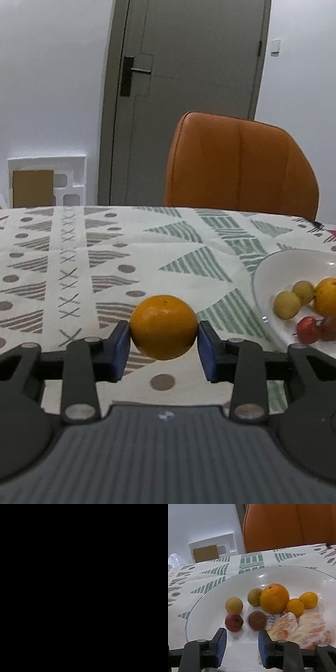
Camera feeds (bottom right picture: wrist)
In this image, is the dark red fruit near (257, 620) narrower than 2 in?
Yes.
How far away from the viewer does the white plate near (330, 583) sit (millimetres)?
About 234 mm.
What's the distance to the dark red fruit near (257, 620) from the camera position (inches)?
About 9.0 in.
